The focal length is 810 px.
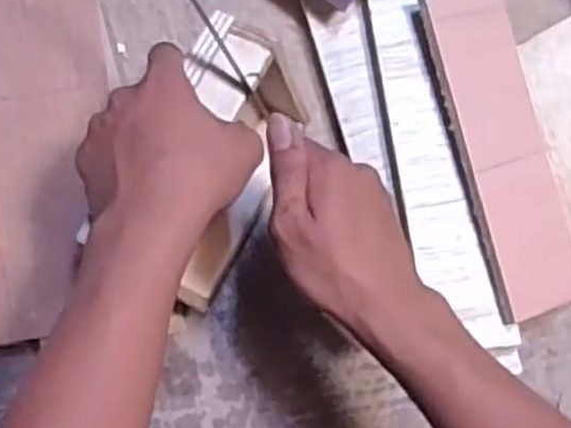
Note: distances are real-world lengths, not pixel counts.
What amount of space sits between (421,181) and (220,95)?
180 mm

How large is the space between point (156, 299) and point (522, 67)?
1.167 ft

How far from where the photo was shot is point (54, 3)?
0.579 metres

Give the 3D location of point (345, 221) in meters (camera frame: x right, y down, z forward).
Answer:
(0.034, 0.004, 0.453)

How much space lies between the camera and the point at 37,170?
574 millimetres

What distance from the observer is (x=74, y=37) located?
578 mm

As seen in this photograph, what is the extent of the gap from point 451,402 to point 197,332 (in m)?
0.241

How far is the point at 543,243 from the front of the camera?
58.4 centimetres

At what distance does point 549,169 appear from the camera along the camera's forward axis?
1.942 ft

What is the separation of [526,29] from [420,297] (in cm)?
26.0

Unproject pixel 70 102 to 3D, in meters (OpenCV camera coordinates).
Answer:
(-0.152, -0.080, 0.575)

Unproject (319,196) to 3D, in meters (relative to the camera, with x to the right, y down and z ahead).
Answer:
(0.019, -0.011, 0.451)

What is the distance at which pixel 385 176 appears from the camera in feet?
1.899

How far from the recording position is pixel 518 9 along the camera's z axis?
1.975 feet

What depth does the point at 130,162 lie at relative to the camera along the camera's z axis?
42.3 cm

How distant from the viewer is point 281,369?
0.602 meters
